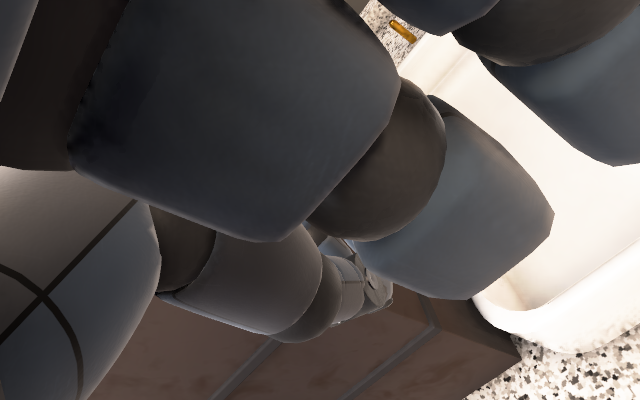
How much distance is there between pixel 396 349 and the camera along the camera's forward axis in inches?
15.58

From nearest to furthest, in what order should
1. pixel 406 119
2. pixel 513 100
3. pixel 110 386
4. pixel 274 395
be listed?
pixel 406 119
pixel 110 386
pixel 274 395
pixel 513 100

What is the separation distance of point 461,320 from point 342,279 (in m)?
0.354

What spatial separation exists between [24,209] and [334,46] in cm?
4.8

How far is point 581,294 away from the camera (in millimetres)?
339

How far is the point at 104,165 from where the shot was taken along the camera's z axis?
0.025 m

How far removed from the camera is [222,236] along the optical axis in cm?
7.3

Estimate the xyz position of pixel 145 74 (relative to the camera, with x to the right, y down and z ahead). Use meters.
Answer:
(-0.009, -0.006, 0.022)

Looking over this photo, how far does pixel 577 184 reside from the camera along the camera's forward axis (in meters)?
0.457

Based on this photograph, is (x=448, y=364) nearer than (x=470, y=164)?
No

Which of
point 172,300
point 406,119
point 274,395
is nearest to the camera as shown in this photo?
point 406,119

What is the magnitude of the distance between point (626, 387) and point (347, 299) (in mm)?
382

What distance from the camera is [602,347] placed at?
0.393 metres

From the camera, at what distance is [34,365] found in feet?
0.157

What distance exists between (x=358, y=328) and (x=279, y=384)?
0.101 meters

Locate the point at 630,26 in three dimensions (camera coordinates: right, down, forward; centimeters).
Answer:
(1.9, -1.1, 2.7)

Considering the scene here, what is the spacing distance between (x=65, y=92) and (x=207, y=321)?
0.329m

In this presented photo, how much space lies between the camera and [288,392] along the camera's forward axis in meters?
0.414

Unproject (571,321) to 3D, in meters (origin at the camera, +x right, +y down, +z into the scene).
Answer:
(0.203, 0.098, 0.353)

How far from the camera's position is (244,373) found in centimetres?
37.4

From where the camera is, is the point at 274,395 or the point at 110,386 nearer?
the point at 110,386

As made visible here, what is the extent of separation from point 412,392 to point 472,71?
469mm

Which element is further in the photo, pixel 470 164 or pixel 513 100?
pixel 513 100
